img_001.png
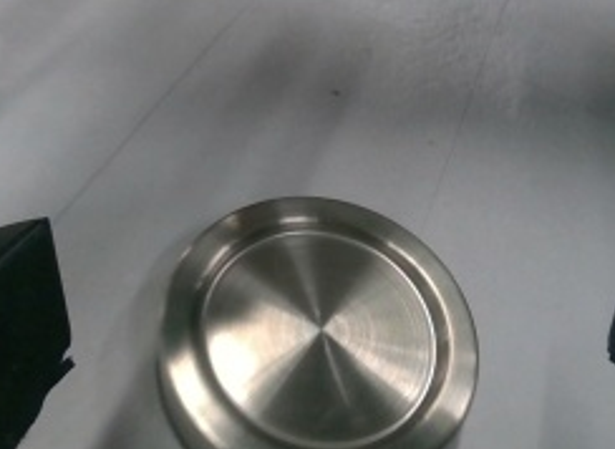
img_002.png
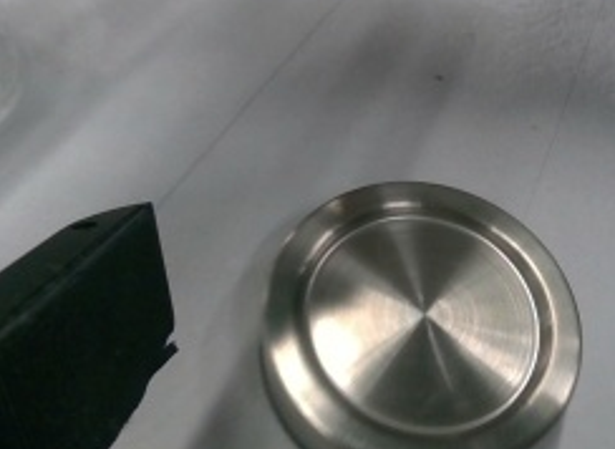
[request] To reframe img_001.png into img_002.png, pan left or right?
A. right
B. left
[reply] B. left
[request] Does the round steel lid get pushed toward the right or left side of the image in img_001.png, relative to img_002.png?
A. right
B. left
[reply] B. left
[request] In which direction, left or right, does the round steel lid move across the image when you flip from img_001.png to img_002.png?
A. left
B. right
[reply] B. right
